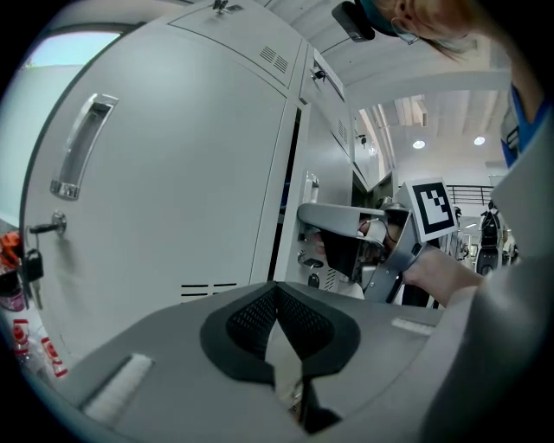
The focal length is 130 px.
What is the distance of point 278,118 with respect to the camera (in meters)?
0.18

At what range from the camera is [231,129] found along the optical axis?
5.45 inches

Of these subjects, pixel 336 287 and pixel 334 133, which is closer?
pixel 334 133

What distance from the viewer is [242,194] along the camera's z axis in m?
0.15

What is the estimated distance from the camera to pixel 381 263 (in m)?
0.12

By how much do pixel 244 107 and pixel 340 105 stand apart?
0.43 metres

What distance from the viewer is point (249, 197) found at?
162 mm

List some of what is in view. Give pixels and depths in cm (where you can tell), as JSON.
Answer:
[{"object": "closed locker door", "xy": [172, 190], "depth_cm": 10.6}, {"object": "key", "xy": [39, 229]}, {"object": "bar handle", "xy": [81, 146]}]

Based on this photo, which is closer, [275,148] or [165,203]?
[165,203]

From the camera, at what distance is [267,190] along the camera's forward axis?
17.9 centimetres

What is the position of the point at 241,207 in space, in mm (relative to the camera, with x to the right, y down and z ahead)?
(-43, -15, 156)

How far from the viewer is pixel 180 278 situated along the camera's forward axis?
0.369 ft

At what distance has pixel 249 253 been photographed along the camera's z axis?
0.17 metres

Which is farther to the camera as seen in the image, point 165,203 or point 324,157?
point 324,157

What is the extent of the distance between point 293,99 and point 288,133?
0.09m

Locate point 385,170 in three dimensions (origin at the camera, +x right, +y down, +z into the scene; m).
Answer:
(4.994, -2.259, 4.791)

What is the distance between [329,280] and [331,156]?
0.32m

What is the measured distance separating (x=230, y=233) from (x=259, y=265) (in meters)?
0.06
